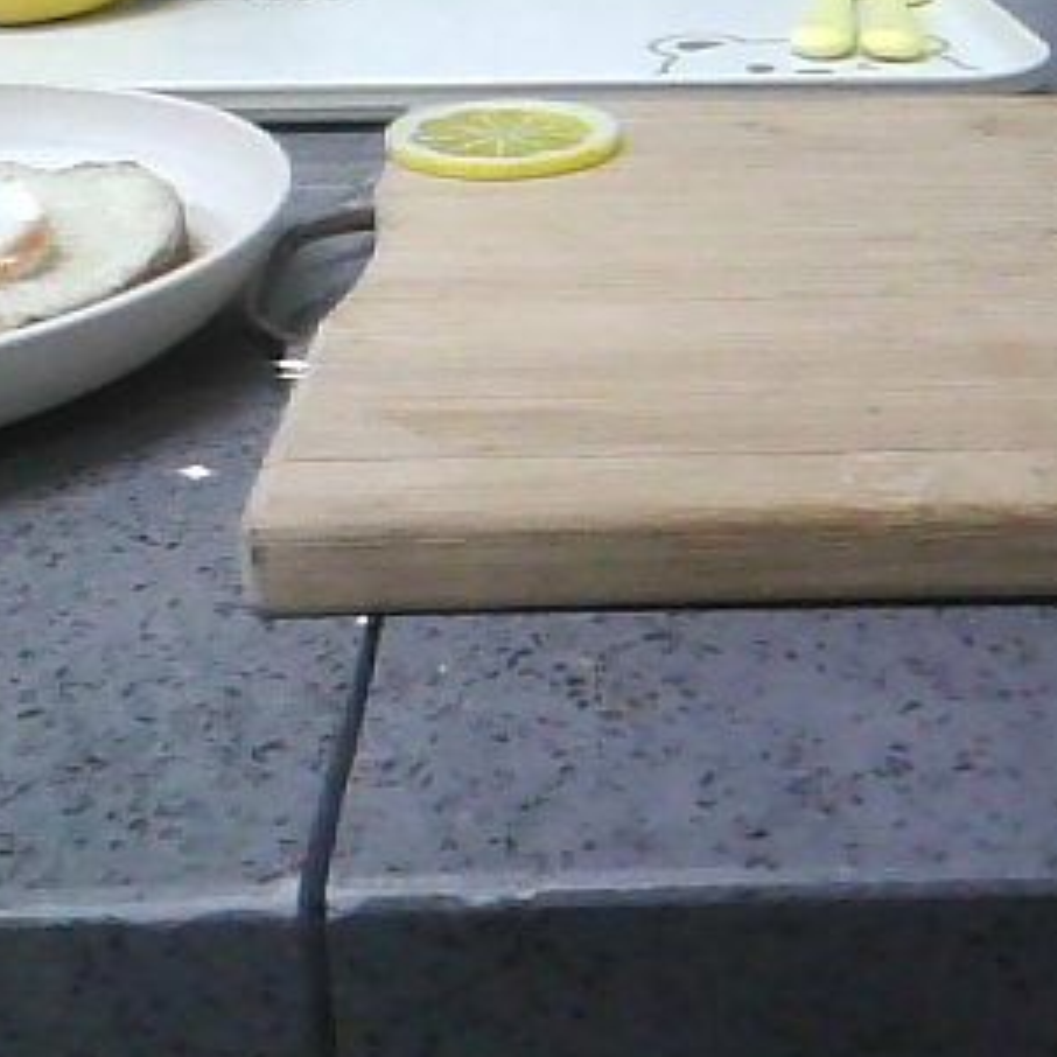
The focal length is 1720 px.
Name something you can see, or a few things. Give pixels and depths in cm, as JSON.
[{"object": "lemon slice", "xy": [572, 141], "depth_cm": 41.2}]
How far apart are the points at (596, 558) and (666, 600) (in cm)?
1.3
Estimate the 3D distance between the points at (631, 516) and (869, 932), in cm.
7.4
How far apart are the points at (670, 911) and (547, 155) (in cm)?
23.5
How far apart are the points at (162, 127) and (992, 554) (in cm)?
25.1
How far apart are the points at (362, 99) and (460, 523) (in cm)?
27.1
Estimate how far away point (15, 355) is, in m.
0.29
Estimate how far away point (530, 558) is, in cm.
25.7
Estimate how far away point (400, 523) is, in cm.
25.4
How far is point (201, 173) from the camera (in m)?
0.40
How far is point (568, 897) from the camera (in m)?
0.21
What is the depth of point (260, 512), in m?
0.25
